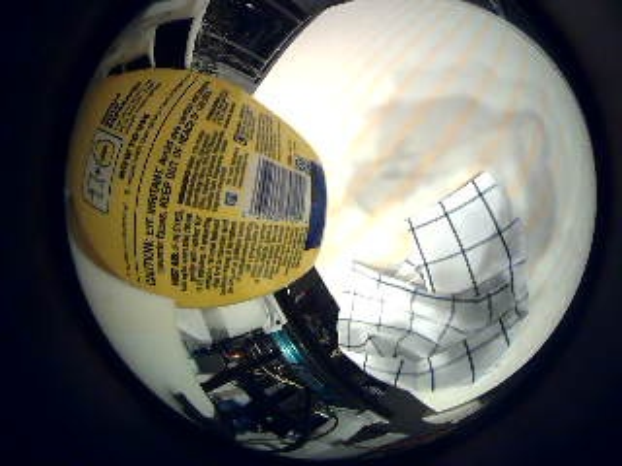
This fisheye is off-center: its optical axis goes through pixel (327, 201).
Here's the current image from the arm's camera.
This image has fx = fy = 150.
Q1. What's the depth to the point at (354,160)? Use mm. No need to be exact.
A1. Roughly 284 millimeters

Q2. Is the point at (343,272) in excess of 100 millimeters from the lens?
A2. Yes

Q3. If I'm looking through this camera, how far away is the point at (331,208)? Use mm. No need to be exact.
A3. Roughly 298 millimeters

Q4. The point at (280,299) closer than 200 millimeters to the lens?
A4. No

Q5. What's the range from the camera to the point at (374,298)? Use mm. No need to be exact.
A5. Roughly 205 millimeters

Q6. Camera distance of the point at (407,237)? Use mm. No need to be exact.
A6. Roughly 208 millimeters

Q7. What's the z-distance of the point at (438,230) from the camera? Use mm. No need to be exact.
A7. Roughly 178 millimeters

